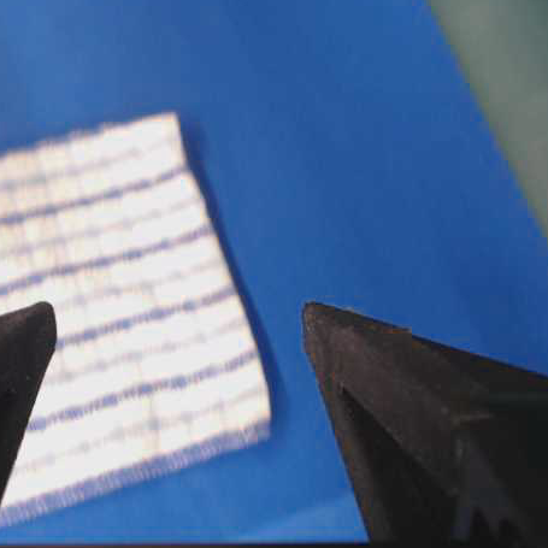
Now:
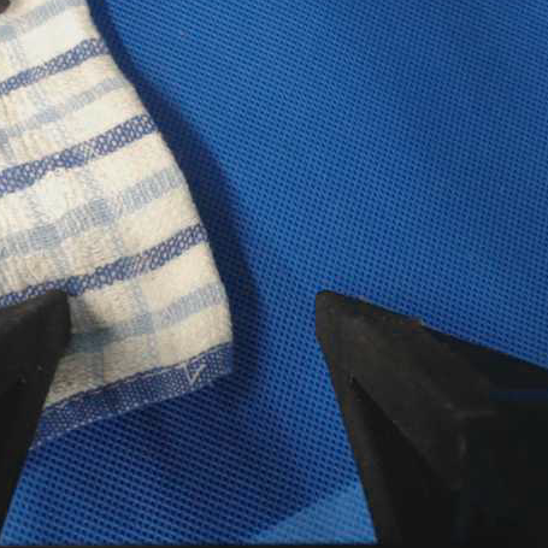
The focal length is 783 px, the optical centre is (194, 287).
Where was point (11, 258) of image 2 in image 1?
[165, 360]
